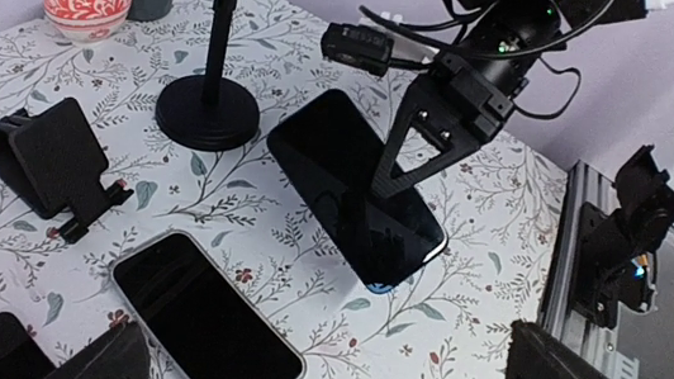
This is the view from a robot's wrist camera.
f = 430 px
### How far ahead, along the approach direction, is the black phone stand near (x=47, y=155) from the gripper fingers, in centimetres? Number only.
18.3

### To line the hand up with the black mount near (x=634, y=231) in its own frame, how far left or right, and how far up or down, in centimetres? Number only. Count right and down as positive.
(32.6, 16.5)

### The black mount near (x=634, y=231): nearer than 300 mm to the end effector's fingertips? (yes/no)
No.

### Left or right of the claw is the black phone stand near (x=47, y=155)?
left

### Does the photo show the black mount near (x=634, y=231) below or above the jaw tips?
Above.

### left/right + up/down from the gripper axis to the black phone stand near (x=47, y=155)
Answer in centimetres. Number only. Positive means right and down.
(-21.0, 4.8)

